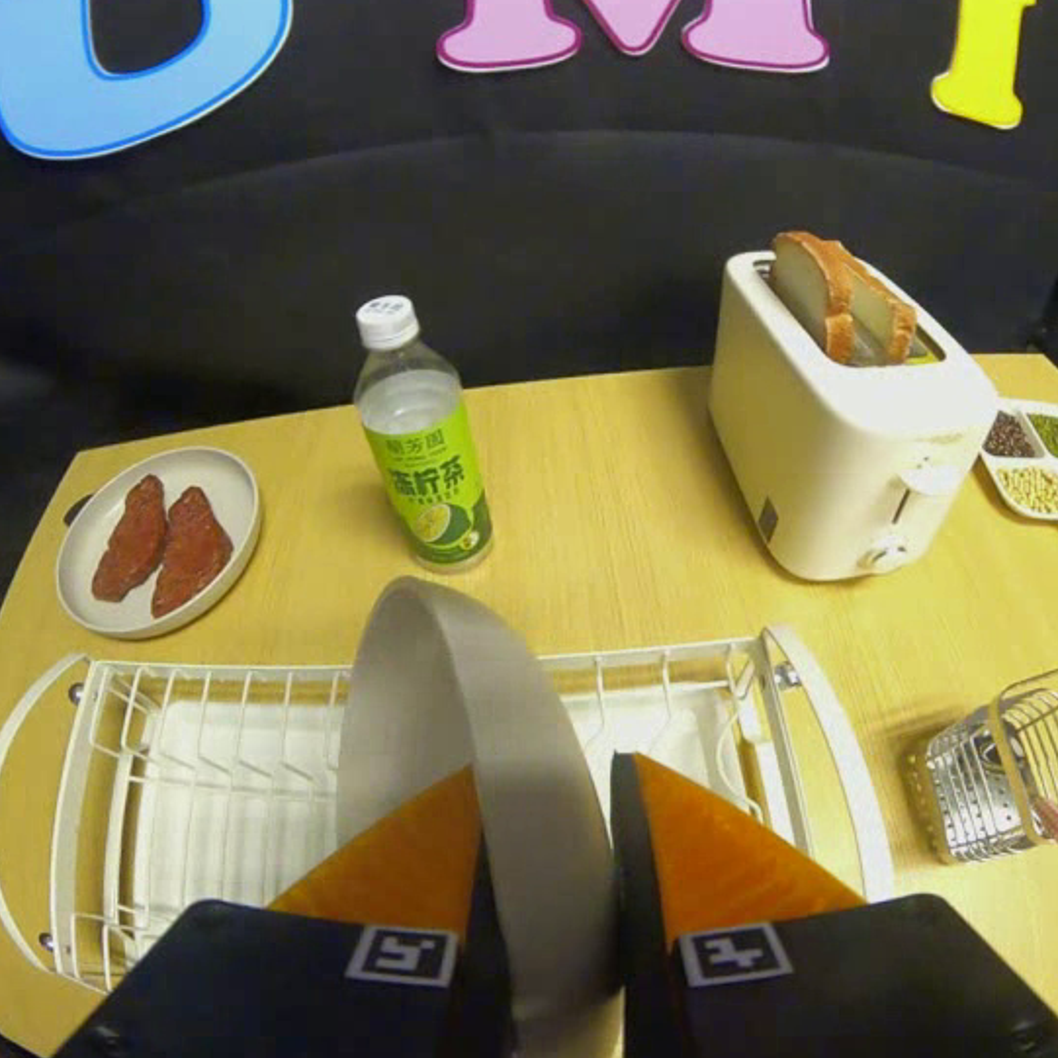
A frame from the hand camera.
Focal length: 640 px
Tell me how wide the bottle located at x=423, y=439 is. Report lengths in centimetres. 5.6
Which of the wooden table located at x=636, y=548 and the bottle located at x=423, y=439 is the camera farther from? wooden table
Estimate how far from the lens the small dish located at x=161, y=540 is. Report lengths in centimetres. 42.2
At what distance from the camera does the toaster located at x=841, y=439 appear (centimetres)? 31.4
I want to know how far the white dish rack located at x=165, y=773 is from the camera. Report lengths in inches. 12.1
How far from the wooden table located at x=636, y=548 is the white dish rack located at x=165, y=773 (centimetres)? 36.5
